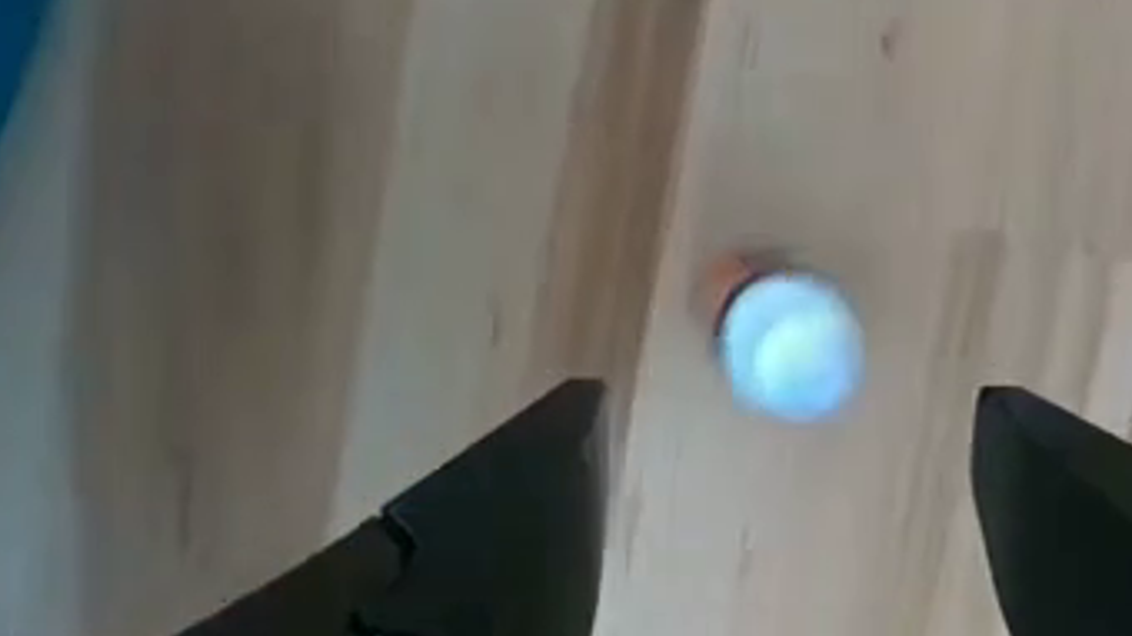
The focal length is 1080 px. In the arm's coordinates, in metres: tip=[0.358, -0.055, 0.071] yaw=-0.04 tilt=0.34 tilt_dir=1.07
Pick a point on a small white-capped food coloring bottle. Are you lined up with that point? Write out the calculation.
Small white-capped food coloring bottle: at (787, 347)
Spot straight below the gripper: (762, 396)
Error right in the image ≈ 0.003 m
Error up in the image ≈ 0.006 m
Image right, in the arm's axes = (cos(yaw), sin(yaw)) = (cos(-0.04), sin(-0.04)) = (0.999, -0.040)
Image up, in the arm's axes = (-sin(yaw), cos(yaw)) = (0.040, 0.999)
Move = error right * image right + error up * image up = 0.003 * (0.999, -0.040) + 0.006 * (0.040, 0.999) = (0.003, 0.006) m
Target = tip + move = (0.358, -0.055) + (0.003, 0.006) = (0.361, -0.049) m
Distance to move = sqrt(0.003^2 + 0.006^2) = 0.007 m
Lined up (within 0.02 m)? 0.007 < 0.02, so yes
